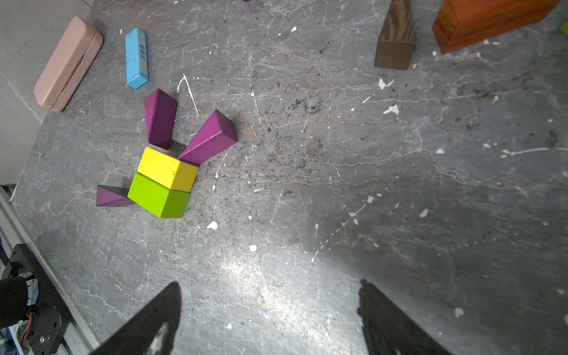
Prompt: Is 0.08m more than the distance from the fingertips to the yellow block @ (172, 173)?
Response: no

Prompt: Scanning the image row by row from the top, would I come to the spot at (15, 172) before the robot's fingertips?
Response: yes

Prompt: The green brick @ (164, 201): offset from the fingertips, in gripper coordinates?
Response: 0.114m left, 0.024m down and 0.110m forward

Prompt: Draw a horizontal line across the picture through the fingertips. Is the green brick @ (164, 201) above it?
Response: yes

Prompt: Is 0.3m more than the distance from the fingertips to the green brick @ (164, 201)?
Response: yes

